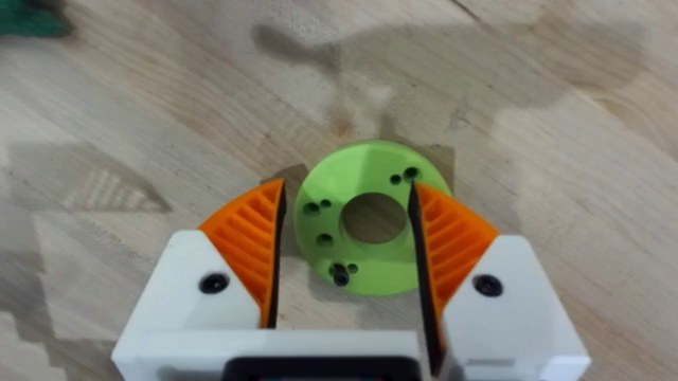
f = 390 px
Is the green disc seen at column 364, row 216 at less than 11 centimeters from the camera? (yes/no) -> no
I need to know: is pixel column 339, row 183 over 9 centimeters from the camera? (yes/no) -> yes
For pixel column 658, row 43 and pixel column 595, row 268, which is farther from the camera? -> pixel column 595, row 268
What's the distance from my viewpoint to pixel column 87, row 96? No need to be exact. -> 23 centimeters
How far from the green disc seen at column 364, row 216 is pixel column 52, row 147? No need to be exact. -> 20 centimeters
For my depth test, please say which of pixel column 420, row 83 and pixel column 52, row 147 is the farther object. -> pixel column 52, row 147
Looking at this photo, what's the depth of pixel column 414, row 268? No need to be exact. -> 22 centimeters
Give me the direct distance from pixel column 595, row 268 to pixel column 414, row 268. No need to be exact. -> 11 centimeters
